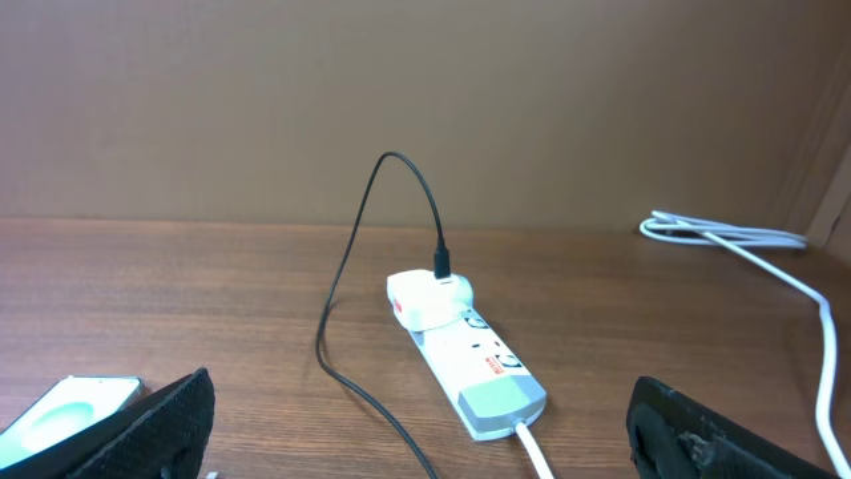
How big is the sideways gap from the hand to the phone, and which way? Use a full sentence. Taken left-right from the claw, the phone is located 25.1 cm left.
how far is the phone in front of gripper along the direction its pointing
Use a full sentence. The along-axis distance from the fingertips to the phone works out to 16.5 cm.
